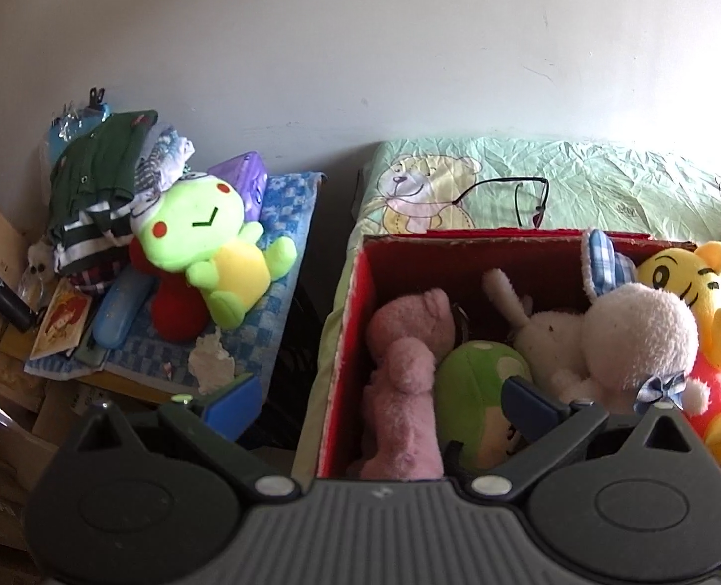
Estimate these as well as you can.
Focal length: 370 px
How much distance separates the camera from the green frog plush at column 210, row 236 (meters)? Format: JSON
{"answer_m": 0.380}
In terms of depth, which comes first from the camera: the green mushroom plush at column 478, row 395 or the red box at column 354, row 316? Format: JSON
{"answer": "green mushroom plush"}
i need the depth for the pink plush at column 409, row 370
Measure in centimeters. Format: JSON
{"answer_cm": 20.1}
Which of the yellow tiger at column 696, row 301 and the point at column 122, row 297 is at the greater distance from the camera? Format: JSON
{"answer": "point at column 122, row 297"}
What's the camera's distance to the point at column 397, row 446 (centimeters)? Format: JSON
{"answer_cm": 18.4}
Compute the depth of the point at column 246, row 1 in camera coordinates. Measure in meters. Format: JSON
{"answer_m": 0.431}
